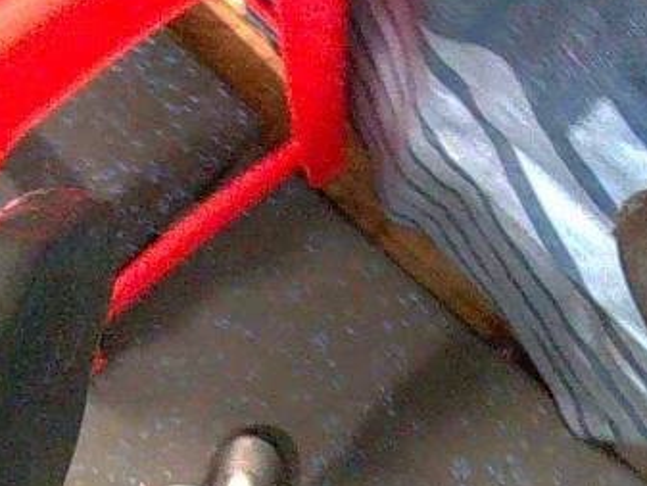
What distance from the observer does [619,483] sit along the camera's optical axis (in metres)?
0.675

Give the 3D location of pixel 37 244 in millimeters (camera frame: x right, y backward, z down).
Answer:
(-28, -74, 0)

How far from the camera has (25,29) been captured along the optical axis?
0.270 m

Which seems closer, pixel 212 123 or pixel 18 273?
pixel 18 273

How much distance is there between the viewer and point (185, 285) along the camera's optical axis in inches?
26.96

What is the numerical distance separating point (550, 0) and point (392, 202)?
31.5cm

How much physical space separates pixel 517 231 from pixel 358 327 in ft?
0.851

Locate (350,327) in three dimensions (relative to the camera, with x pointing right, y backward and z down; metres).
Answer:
(0.022, -0.688, 0.072)

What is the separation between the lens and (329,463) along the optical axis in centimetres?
67.1

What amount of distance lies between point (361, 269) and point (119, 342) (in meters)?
0.221

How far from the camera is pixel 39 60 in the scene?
0.932 feet

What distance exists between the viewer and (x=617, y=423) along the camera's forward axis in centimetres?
52.6

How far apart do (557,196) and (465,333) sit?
1.037ft

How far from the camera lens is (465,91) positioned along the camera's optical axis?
0.391 meters

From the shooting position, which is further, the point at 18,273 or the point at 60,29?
the point at 60,29

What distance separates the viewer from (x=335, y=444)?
67.3 cm

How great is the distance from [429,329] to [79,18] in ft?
1.546

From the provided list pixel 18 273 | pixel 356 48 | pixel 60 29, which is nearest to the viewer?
pixel 18 273

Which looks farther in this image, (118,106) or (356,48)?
(118,106)

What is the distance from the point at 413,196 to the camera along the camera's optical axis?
0.545 metres

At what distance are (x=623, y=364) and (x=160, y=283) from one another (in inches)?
15.04

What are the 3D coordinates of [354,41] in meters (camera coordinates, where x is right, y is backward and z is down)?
(0.020, -0.513, -0.135)

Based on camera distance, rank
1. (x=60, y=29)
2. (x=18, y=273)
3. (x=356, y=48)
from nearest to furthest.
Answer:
(x=18, y=273)
(x=60, y=29)
(x=356, y=48)
